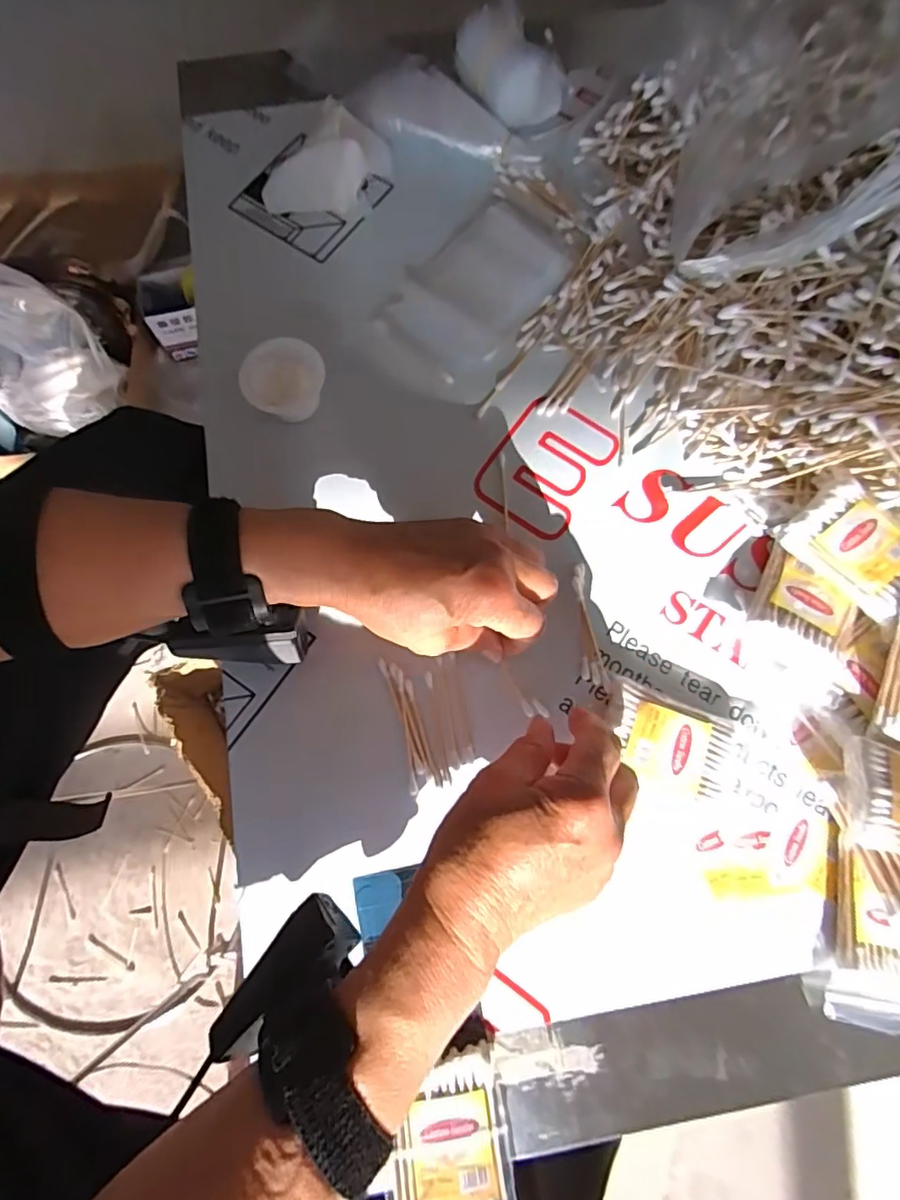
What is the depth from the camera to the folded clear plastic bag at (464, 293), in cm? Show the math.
Edge pixels: (527, 217), (430, 363)
Physical size across the view ~ 12.8 cm
Size in pixels = sqrt((527 - 430)**2 + (363 - 217)**2) = 175 px
Focal length ~ 560 px
Distance = focal length * physical size / size in pixels = 560 * 12.8 / 175 = 41.0 cm
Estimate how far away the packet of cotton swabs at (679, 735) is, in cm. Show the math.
Edge pixels: (615, 706), (730, 752)
Physical size across the view ~ 7.2 cm
Size in pixels = sqrt((730 - 615)**2 + (752 - 706)**2) = 124 px
Distance = focal length * physical size / size in pixels = 560 * 7.2 / 124 = 32.5 cm
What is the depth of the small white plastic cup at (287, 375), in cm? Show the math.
Edge pixels: (237, 379), (325, 379)
Physical size across the view ~ 5.9 cm
Size in pixels = 325 - 237 = 88 px
Distance = focal length * physical size / size in pixels = 560 * 5.9 / 88 = 37.5 cm
